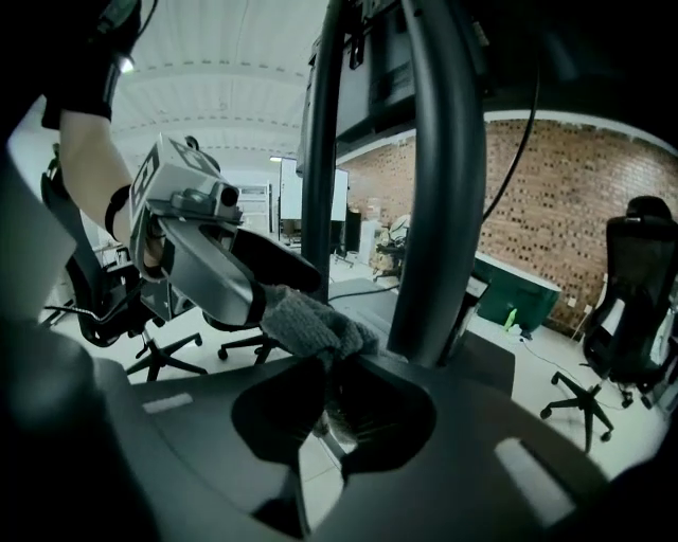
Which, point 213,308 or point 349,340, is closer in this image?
point 213,308

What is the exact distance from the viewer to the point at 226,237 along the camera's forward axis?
13.5 cm

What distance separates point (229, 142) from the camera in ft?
9.827

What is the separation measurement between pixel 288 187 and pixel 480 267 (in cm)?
261.9

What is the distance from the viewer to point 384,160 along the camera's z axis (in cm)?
273.8

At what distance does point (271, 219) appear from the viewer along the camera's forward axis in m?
4.624

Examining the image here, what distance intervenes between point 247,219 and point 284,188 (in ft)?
9.444

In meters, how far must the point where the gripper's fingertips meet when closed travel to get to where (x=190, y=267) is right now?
0.097

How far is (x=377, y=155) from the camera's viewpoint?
9.386ft

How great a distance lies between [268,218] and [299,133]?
8.296 feet

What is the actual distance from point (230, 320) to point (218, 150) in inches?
224.94

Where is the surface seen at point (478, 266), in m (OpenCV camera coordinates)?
(1.422, -0.049, 1.332)

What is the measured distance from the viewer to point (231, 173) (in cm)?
371.5

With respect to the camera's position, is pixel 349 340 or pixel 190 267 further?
pixel 349 340

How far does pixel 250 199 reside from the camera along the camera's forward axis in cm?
422.6

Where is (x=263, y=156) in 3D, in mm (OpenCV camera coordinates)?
(-2257, -3427, 3896)

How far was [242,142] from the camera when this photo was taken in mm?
3127

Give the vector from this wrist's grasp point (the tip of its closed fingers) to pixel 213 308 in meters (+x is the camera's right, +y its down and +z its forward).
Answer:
(-0.055, -0.034, -0.040)

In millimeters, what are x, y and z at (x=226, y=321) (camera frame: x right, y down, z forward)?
(-54, 24, 66)

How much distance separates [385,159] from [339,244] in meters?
1.962

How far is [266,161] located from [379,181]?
139.34 inches

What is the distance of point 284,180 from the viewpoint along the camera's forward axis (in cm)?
208.5
